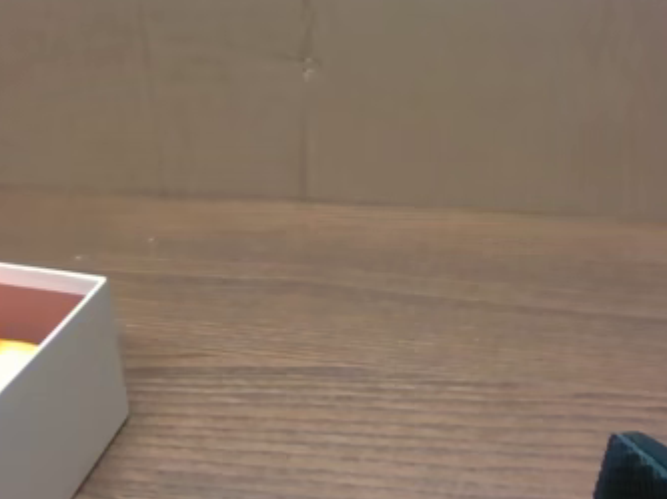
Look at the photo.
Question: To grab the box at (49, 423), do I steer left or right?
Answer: Left.

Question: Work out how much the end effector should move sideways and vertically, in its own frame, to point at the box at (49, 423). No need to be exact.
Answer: 0.10 metres to the left, then 0.13 metres down.

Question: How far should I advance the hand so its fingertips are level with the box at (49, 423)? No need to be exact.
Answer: 0.15 metres.

